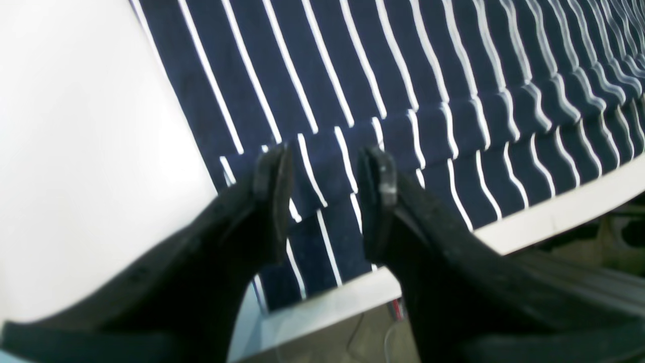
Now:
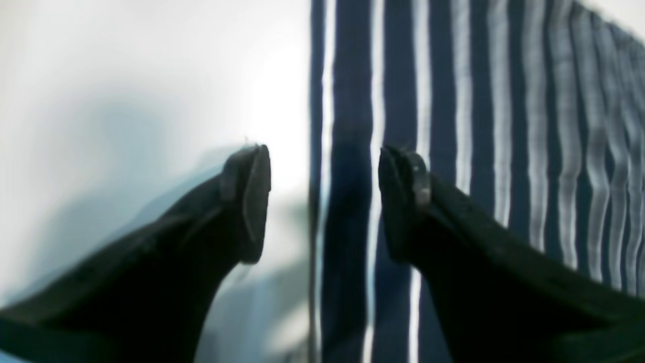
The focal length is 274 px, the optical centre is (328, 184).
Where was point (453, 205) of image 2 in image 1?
on the gripper
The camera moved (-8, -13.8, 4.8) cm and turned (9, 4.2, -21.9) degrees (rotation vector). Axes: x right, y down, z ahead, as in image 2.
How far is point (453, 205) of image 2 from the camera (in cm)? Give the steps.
In image 1: it moves with the camera, so can't triangulate
Depth ≈ 7.3 cm
